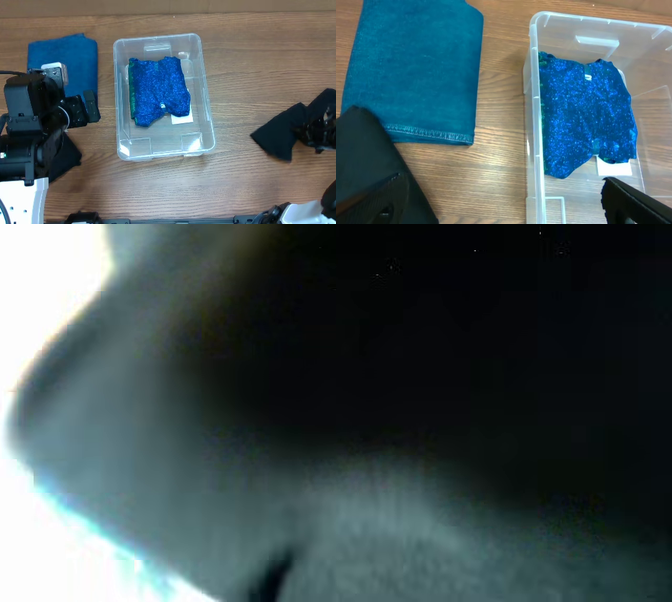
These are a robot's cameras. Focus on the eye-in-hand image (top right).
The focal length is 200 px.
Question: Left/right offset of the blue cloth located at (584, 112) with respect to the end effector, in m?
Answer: right: 0.149

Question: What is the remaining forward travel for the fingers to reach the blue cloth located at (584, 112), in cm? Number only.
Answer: 26.7

